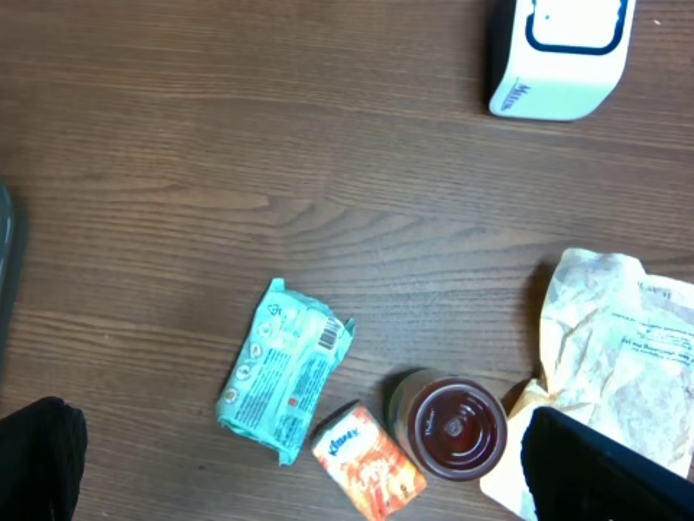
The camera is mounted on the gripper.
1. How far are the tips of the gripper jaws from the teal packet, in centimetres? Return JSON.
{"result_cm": 27.2}
